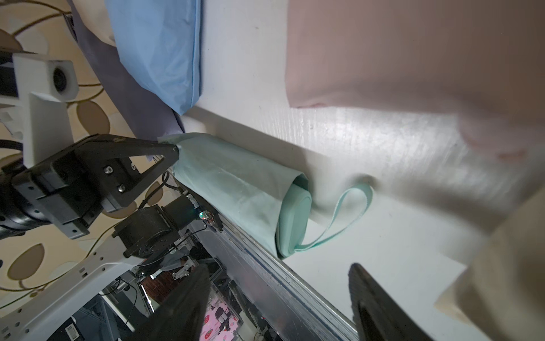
Q: Depth of the spot at (290, 247) from the viewer? Answer in a sentence.
A: The camera is separated from the spot at (290, 247) by 0.152 metres.
Q: Compute the depth of the spot at (455, 199) in camera coordinates. Answer in a sentence.
A: Looking through the camera, the spot at (455, 199) is about 0.085 metres away.
Q: Depth order question: does the spot at (432, 309) come after the spot at (479, 86) going away from the camera?
A: yes
Q: I want to know how far the spot at (183, 162) is from the camera. Answer in a sentence.
A: In camera coordinates, the spot at (183, 162) has a depth of 0.208 metres.
